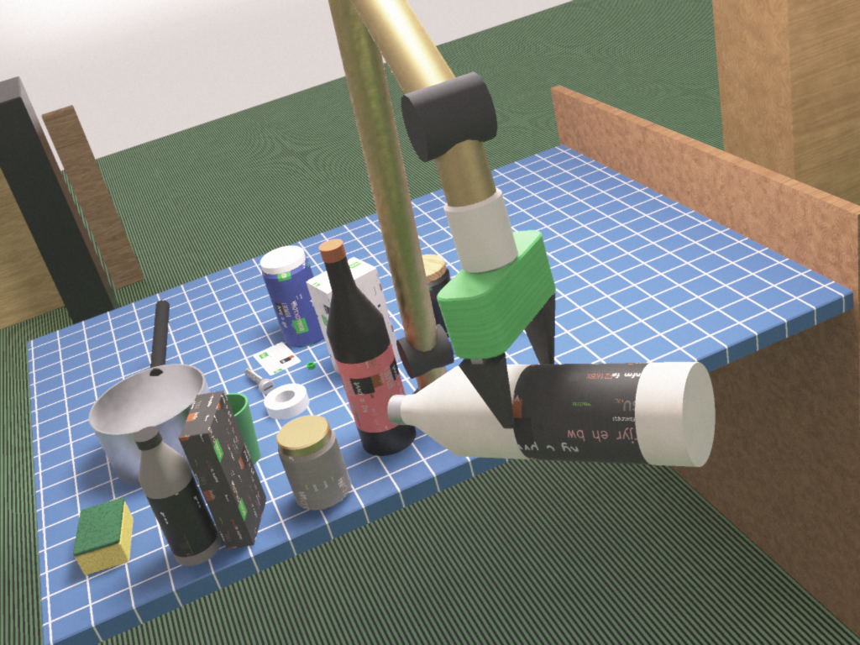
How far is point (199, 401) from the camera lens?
3.980 ft

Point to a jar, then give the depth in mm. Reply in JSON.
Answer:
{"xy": [313, 463], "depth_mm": 1221}

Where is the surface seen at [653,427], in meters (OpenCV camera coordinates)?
(0.183, 0.086, 0.813)

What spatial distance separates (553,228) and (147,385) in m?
0.771

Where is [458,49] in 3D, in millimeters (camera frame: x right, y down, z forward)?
(163, -1587, 5761)

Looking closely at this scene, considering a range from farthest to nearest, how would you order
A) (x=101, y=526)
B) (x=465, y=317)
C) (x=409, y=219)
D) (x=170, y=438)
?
1. (x=170, y=438)
2. (x=101, y=526)
3. (x=409, y=219)
4. (x=465, y=317)

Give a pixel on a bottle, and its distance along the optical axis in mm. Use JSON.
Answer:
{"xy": [175, 500], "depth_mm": 1178}

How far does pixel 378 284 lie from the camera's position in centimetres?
146.9

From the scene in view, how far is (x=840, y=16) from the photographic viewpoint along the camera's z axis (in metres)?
2.403

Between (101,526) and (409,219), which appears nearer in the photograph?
(409,219)

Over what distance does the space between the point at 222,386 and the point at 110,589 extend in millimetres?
433

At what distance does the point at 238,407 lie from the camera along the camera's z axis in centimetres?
138.7

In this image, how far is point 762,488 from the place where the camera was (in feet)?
6.210

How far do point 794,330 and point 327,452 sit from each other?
2.245 feet

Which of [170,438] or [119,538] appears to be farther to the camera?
[170,438]

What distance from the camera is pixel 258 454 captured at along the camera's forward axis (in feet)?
4.550

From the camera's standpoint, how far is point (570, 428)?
85.4 cm

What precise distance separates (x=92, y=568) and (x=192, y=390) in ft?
1.078

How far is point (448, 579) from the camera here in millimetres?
2117
